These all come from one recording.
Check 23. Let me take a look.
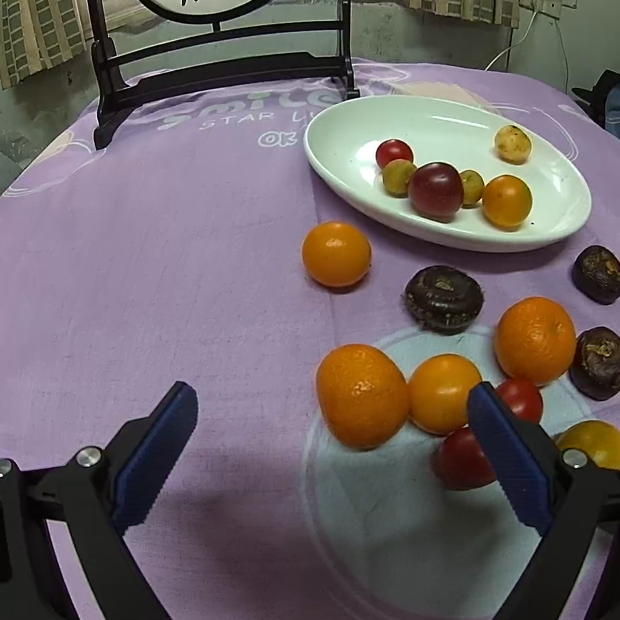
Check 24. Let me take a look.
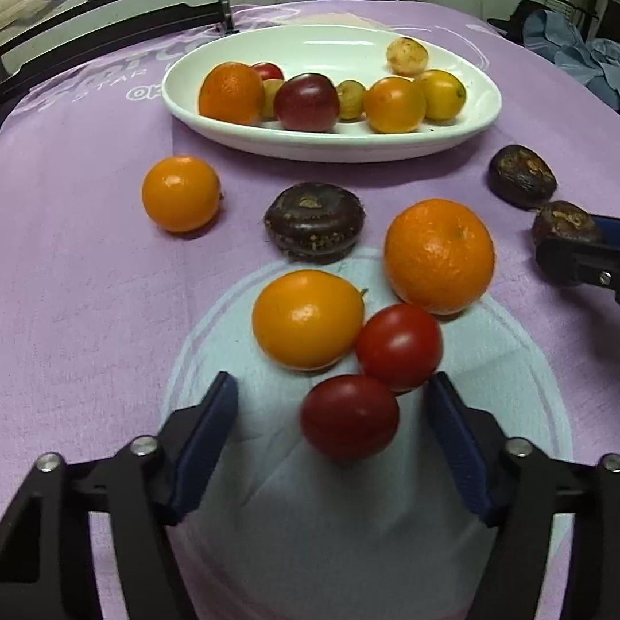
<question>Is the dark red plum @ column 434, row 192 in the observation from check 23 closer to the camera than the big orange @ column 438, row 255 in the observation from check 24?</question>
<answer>No</answer>
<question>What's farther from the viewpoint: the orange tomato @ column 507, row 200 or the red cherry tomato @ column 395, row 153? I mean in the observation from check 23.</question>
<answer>The red cherry tomato</answer>
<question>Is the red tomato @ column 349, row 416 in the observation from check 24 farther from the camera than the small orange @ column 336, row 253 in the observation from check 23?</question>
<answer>No</answer>
